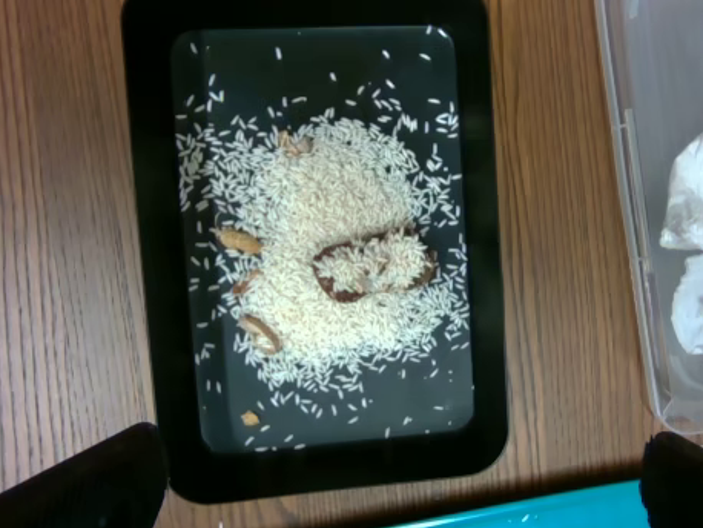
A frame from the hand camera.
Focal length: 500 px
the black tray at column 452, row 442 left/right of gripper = right
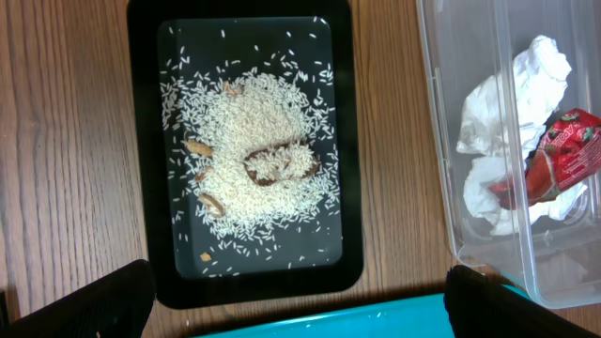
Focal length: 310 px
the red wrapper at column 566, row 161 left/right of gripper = right
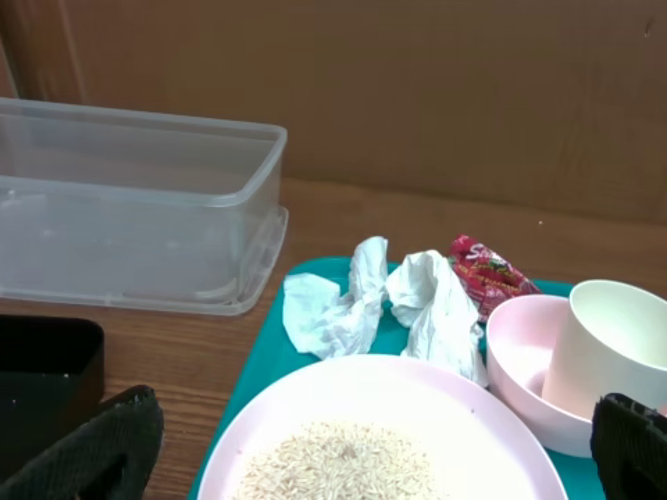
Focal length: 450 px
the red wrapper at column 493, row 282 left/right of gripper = right
